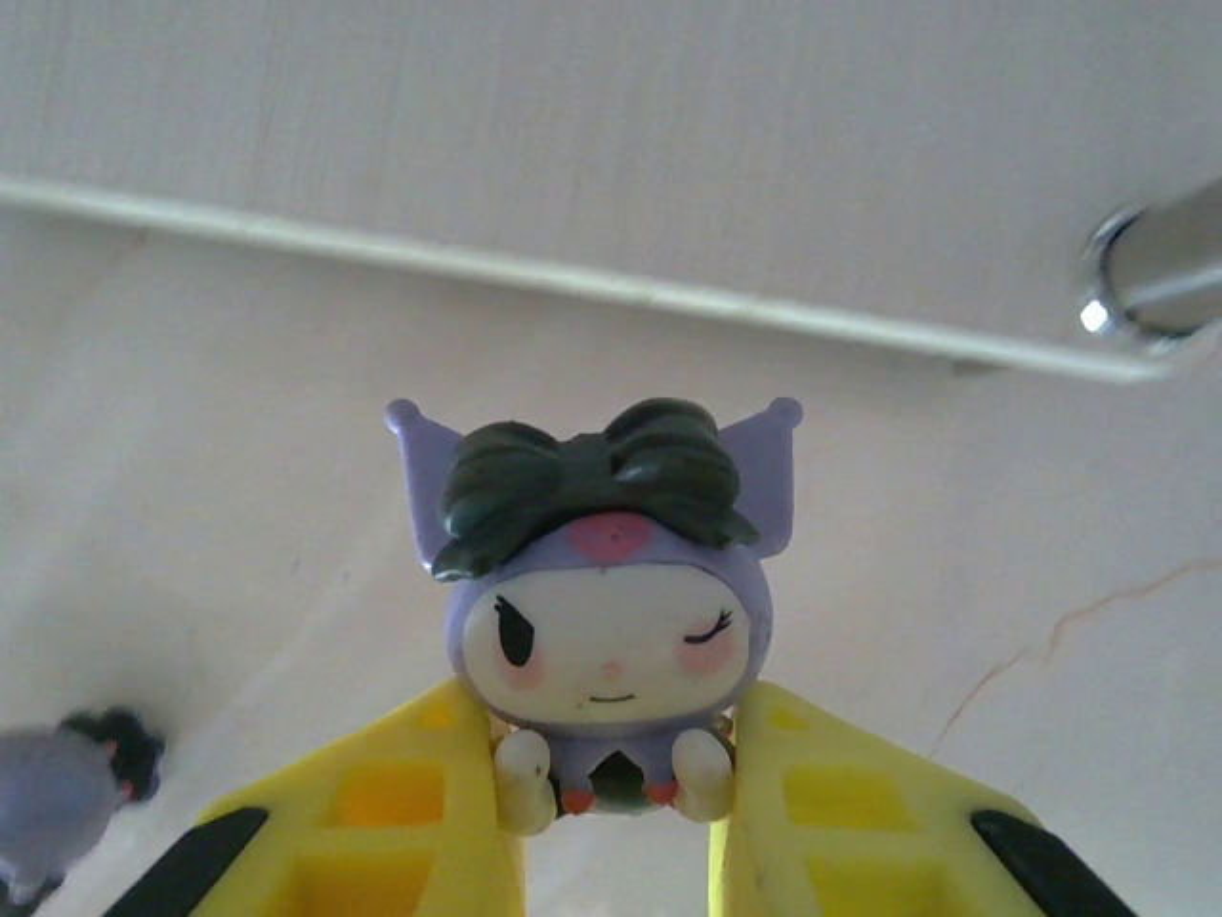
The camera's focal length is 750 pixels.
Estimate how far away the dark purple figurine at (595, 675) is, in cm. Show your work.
Real size ≈ 4.0 cm
Opposite edges: (594, 435), (597, 811)
Size in the image = √((597 - 594)² + (811 - 435)²) = 376 px
Depth = focal length · real size / size in the image = 750 · 4.0 / 376 = 8.0 cm
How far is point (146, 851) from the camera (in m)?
0.203
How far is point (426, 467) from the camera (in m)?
0.085
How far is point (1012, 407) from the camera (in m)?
0.222
